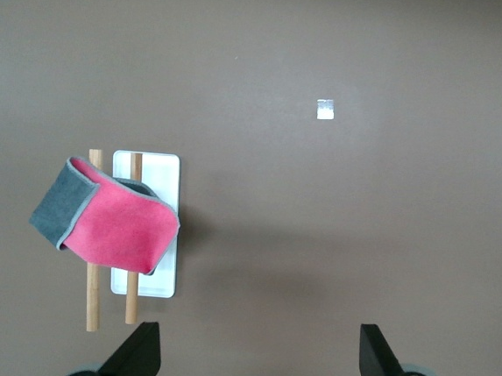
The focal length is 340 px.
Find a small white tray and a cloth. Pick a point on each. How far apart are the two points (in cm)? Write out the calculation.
Small white tray: at (160, 167), depth: about 54.6 cm
Cloth: at (111, 220), depth: about 41.9 cm
Difference across the image: about 7.9 cm
Depth difference = 54.6 - 41.9 = 12.7 cm
Total distance = sqrt(difference across the image^2 + depth difference^2) = sqrt(7.9^2 + 12.7^2) = 15.0 cm
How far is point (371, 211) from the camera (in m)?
0.561
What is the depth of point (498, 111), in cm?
54.3
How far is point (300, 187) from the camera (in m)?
0.556
